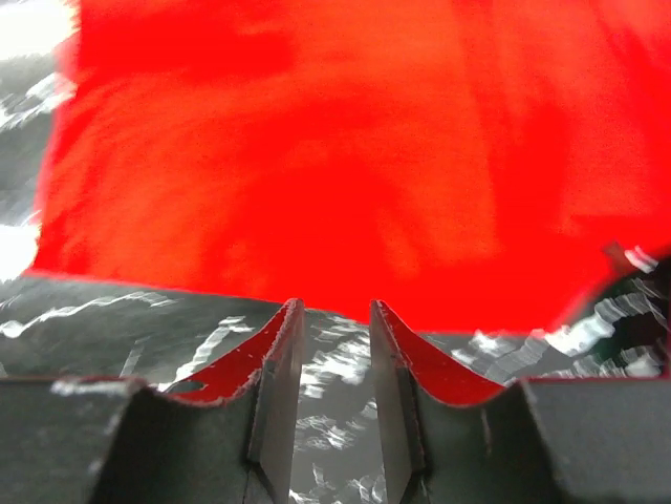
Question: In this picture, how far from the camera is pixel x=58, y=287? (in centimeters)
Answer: Approx. 21.2 centimeters

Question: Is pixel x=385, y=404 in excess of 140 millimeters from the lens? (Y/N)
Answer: N

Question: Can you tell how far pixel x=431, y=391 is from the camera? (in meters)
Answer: Approx. 0.072 meters

